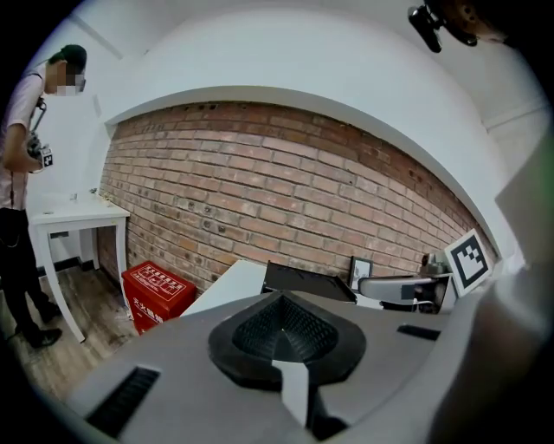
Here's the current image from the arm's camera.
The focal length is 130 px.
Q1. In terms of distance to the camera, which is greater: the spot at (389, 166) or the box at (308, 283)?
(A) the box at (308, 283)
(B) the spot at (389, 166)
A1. (B)

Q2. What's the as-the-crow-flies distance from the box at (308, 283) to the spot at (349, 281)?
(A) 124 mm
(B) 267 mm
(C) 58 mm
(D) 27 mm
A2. (B)

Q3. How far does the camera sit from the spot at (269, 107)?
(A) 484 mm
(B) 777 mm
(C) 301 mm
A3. (A)

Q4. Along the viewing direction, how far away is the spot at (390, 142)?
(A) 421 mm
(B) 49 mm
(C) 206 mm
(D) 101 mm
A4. (A)

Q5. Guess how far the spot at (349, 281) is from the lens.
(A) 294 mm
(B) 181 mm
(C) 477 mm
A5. (C)

